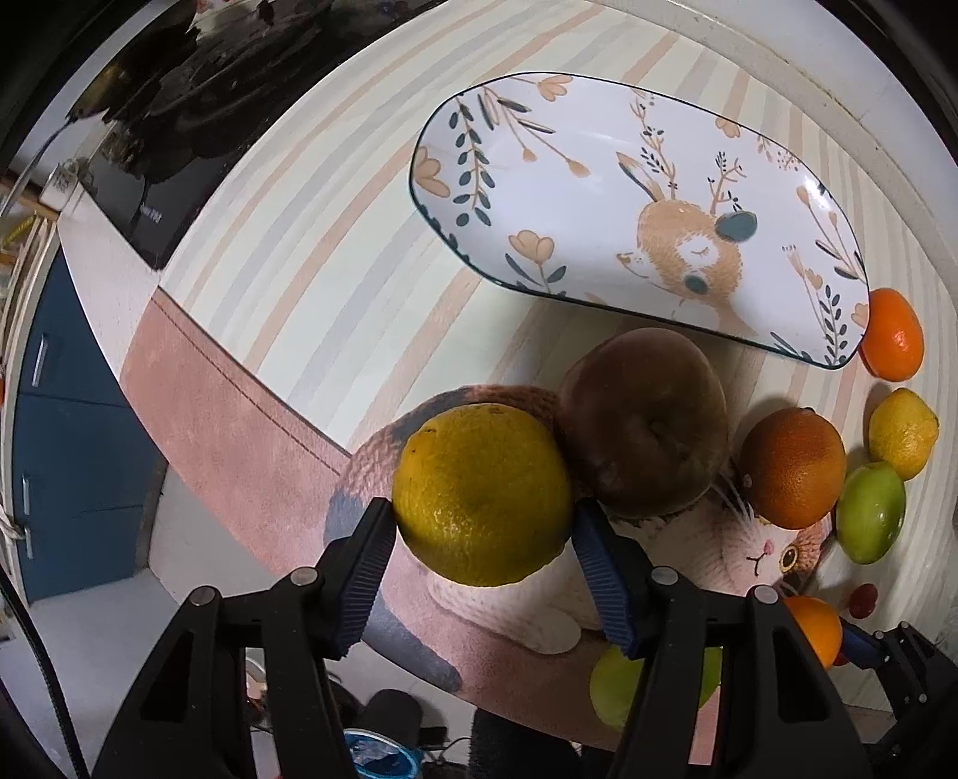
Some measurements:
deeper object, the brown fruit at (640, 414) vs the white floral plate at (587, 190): The white floral plate
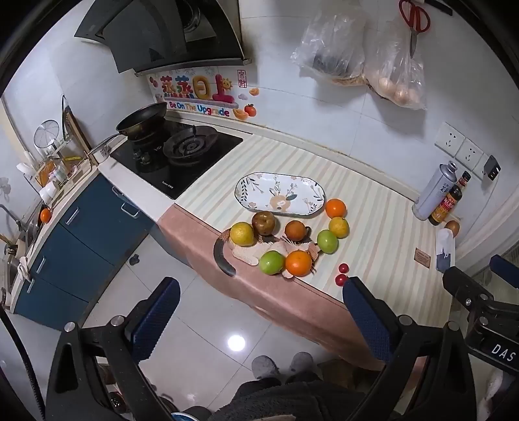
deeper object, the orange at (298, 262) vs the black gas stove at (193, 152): The black gas stove
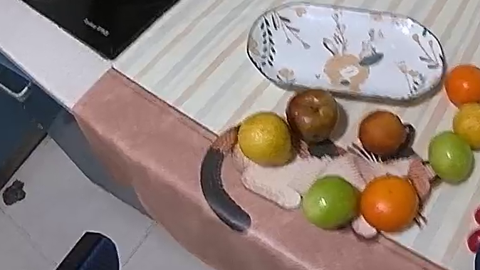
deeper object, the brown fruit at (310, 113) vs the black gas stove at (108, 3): The black gas stove
